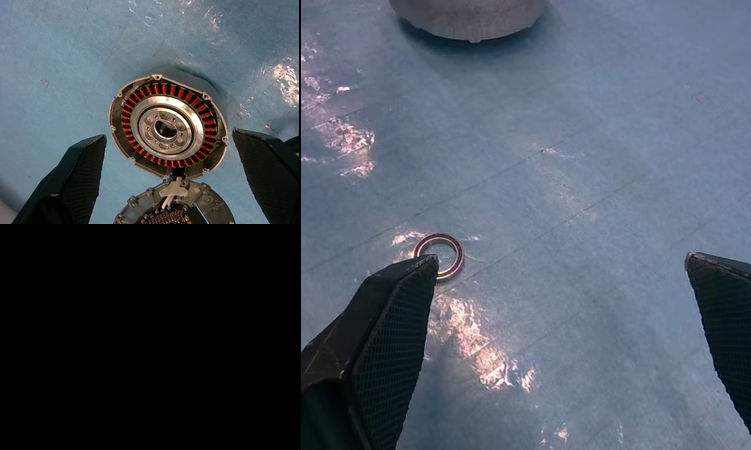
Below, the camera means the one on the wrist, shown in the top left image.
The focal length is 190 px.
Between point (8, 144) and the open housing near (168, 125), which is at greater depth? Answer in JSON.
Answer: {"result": "point (8, 144)"}
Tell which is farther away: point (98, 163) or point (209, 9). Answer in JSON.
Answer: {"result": "point (209, 9)"}
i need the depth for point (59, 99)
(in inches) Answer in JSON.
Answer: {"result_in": 8.9}
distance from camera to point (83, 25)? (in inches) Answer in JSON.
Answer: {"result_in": 6.4}
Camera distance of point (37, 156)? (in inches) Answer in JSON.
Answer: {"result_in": 12.7}
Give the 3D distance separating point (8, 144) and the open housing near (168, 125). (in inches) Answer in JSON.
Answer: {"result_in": 13.3}
